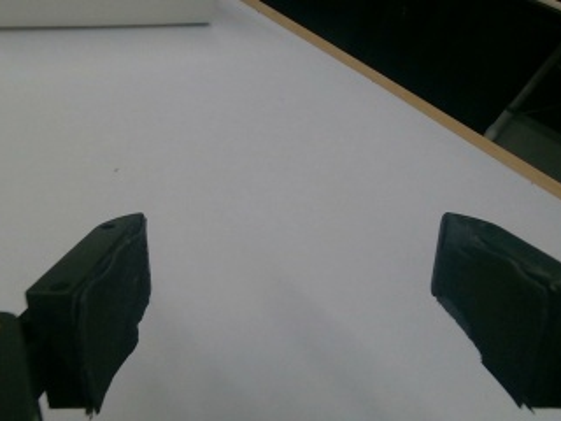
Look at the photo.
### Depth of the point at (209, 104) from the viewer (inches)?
Roughly 12.3 in from the viewpoint.

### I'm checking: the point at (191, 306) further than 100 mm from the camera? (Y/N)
Y.

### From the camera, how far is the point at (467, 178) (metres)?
It's about 0.352 m away.

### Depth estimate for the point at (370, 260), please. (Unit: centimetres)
Estimated at 23.6 cm.

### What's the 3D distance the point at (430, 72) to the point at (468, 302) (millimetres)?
Straight line: 1948 mm.

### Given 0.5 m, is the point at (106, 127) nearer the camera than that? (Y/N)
Y.

